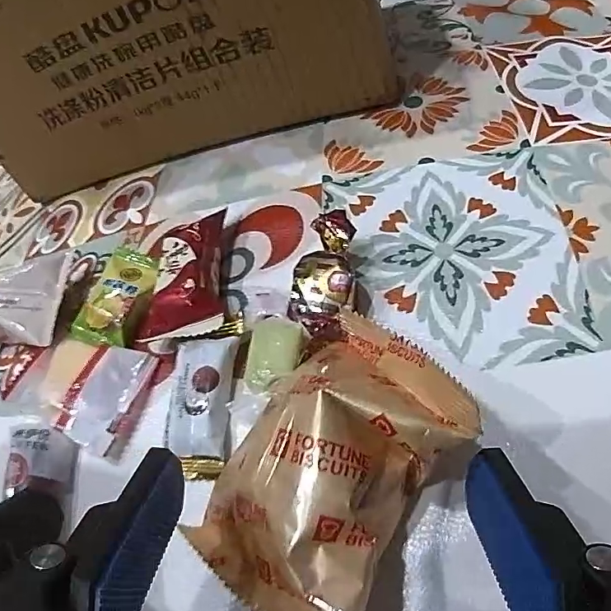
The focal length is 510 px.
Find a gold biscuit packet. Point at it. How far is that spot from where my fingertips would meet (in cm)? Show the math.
Where the fingertips would meet: pixel (328, 457), depth ≈ 12.9 cm
Gold biscuit packet: pixel (305, 506), depth ≈ 10.5 cm
Ahead = object depth - fingertip depth = 10.5 - 12.9 = -2.4 cm
Right of the fingertips ≈ -0.5 cm
Down from the fingertips ≈ 0.4 cm
Total distance = sqrt(ahead^2 + right^2 + down^2) = sqrt((-2.4)^2 + (-0.5)^2 + 0.4^2) = 2.5 cm
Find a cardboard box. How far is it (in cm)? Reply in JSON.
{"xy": [200, 1], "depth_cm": 17.9}
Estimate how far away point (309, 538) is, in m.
0.102
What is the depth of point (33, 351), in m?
0.211
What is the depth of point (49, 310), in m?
0.201
